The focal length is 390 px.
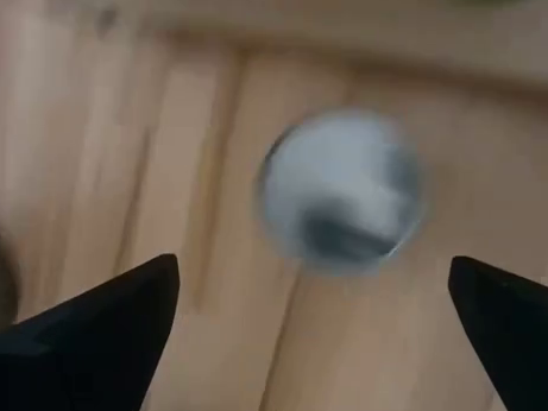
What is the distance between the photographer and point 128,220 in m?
0.302

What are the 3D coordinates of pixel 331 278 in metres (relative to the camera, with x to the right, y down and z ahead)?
(0.038, 0.049, 0.255)

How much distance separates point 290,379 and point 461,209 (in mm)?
163

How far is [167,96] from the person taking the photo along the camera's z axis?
11.14 inches

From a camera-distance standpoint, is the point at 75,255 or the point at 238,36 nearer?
the point at 238,36

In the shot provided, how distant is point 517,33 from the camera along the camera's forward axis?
0.178m

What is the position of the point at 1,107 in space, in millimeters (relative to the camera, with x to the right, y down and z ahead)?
(-234, -84, 336)

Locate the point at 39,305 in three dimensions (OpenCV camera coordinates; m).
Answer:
(-0.204, 0.088, 0.339)

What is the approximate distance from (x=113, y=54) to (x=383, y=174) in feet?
0.799

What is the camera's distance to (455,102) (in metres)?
0.215

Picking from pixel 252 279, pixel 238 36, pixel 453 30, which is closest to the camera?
pixel 453 30

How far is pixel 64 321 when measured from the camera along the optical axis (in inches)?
2.52

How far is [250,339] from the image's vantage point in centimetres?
27.6

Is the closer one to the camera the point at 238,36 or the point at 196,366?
the point at 238,36

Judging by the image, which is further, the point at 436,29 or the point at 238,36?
the point at 238,36

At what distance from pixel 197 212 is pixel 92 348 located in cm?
22.1

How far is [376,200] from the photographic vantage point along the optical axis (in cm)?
15.0

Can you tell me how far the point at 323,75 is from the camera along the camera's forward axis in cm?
24.3

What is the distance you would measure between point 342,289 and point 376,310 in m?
0.025

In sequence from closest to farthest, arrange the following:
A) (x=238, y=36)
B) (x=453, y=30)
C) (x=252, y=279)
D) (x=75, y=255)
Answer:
(x=453, y=30), (x=238, y=36), (x=252, y=279), (x=75, y=255)

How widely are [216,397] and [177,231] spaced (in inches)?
5.06

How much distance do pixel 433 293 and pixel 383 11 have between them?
0.542 ft

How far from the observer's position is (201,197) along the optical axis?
28.0 cm
